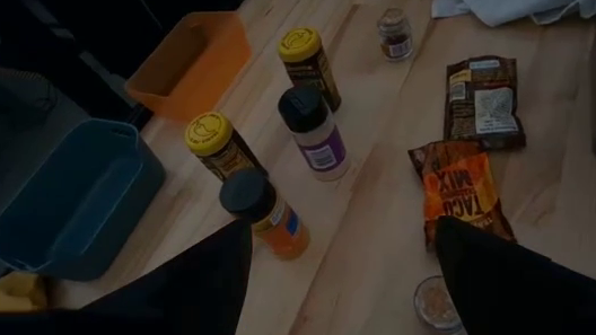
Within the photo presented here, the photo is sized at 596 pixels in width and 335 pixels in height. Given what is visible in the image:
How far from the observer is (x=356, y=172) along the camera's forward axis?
1.370 ft

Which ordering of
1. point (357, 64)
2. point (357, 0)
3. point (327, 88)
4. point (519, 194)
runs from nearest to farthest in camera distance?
point (519, 194) → point (327, 88) → point (357, 64) → point (357, 0)

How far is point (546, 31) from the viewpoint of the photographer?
0.431 m

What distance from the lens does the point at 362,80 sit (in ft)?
1.627

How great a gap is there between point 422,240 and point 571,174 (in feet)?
0.499

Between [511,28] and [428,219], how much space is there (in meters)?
0.291

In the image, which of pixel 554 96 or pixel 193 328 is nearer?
pixel 193 328

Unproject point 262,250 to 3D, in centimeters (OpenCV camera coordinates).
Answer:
(-3.9, 9.2, 40.3)

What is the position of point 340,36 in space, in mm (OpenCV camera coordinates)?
(66, -204, 567)

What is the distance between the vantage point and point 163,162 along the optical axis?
1.787 ft

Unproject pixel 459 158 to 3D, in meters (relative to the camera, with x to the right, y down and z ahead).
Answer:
(0.164, -0.009, 0.363)

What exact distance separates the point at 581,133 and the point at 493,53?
148 millimetres

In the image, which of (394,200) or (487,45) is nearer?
(394,200)

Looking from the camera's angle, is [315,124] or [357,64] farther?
[357,64]

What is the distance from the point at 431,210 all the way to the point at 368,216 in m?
0.066

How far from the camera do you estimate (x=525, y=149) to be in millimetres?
361

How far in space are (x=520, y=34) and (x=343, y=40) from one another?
0.239 metres

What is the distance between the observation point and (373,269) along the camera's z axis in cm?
34.9

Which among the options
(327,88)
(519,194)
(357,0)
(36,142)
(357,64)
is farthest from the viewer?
(36,142)

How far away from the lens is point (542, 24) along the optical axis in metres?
0.439

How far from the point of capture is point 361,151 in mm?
431

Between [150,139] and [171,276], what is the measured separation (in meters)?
0.567

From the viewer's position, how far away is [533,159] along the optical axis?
1.154 ft
